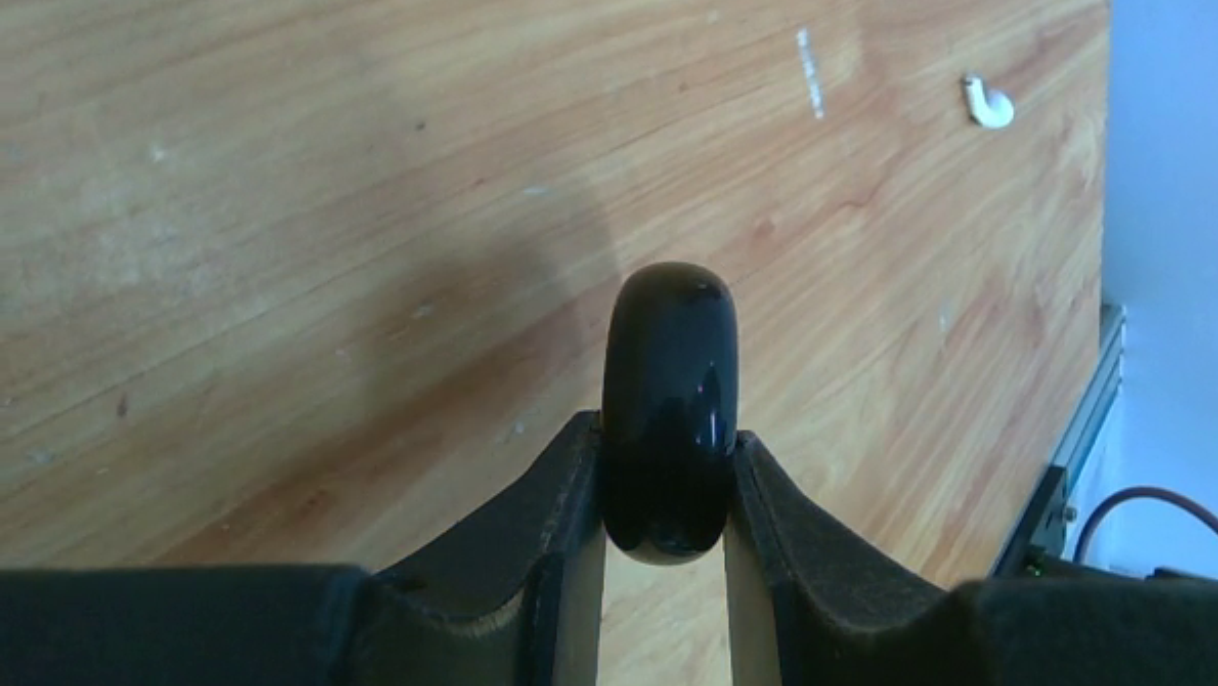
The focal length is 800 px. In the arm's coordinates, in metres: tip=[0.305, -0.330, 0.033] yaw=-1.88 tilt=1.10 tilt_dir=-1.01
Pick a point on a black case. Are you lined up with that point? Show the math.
Black case: pixel (668, 383)
Where the gripper would land if it went straight down: (566, 417)
Error right in the picture ~ -0.027 m (measured parallel to the ground, though from here the point appears right of the landing spot)
Error up in the picture ~ 0.016 m
Picture right, in the arm's axes = (cos(yaw), sin(yaw)) = (cos(-1.88), sin(-1.88)) = (-0.304, -0.953)
Picture up, in the arm's axes = (-sin(yaw), cos(yaw)) = (0.953, -0.304)
Move = error right * picture right + error up * picture up = -0.027 * (-0.304, -0.953) + 0.016 * (0.953, -0.304) = (0.023, 0.021) m
Target = tip + move = (0.305, -0.330) + (0.023, 0.021) = (0.328, -0.309) m
Length of the move = sqrt(0.023**2 + 0.021**2) = 0.031 m
Lined up (within 0.02 m)? 0.031 >= 0.02, so no
